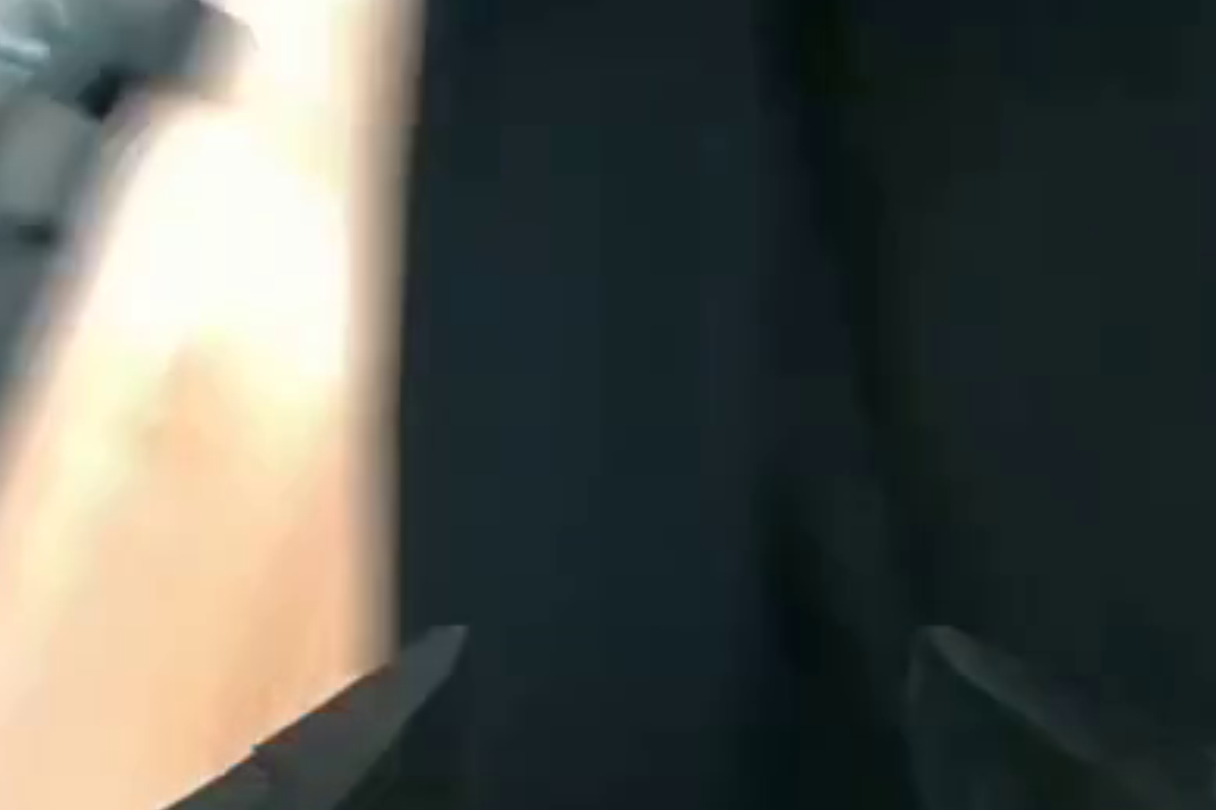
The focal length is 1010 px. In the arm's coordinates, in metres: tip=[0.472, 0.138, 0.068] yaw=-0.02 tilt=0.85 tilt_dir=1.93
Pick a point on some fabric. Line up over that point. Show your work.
Fabric: pixel (1008, 264)
Where the gripper would land: (814, 751)
Error right in the picture ≈ 0.040 m
Error up in the picture ≈ 0.079 m
Picture right, in the arm's axes = (cos(yaw), sin(yaw)) = (cos(-0.02), sin(-0.02)) = (1.000, -0.020)
Picture up, in the arm's axes = (-sin(yaw), cos(yaw)) = (0.020, 1.000)
Move = error right * picture right + error up * picture up = 0.040 * (1.000, -0.020) + 0.079 * (0.020, 1.000) = (0.042, 0.078) m
Goal = tip + move = (0.472, 0.138) + (0.042, 0.078) = (0.514, 0.216) m
Length of the move = sqrt(0.042^2 + 0.078^2) = 0.089 m
Already lined up (within 0.02 m)? 0.089 >= 0.02, so no
